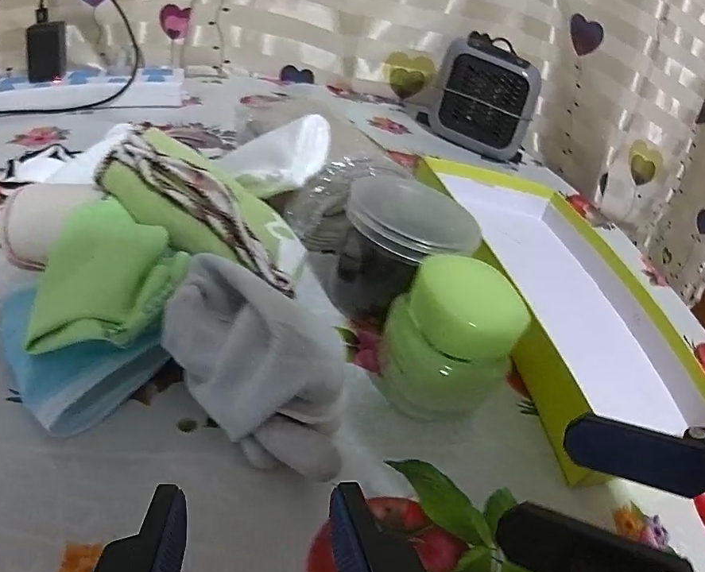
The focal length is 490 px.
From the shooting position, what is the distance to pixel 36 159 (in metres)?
0.260

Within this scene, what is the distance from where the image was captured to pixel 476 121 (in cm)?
55.9

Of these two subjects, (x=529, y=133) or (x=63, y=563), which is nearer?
(x=63, y=563)

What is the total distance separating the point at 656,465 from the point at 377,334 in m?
0.156

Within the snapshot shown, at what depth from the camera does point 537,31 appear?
0.639 metres

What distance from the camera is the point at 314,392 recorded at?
16.7 cm

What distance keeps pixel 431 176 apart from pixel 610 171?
460 millimetres

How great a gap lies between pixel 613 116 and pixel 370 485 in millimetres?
670

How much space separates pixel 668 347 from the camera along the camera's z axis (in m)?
0.309

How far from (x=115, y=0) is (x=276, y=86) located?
236mm

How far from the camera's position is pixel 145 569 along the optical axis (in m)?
0.073

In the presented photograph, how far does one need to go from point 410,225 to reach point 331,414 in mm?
102

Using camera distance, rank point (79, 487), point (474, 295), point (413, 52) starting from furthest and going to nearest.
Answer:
point (413, 52)
point (474, 295)
point (79, 487)

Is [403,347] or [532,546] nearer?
[532,546]

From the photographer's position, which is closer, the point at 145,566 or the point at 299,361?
the point at 145,566

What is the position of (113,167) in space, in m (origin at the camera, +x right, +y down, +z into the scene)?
(-0.104, -0.058, 0.199)

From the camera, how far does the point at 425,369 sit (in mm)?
199

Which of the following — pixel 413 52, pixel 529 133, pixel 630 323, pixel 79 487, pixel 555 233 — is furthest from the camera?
pixel 529 133

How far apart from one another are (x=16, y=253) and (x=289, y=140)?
0.154m

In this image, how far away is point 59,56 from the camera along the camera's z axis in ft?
1.358

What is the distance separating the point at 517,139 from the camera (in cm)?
56.3

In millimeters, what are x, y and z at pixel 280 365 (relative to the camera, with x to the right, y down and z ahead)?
(-24, 26, 159)

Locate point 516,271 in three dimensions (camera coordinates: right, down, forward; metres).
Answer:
(0.123, -0.014, 0.354)
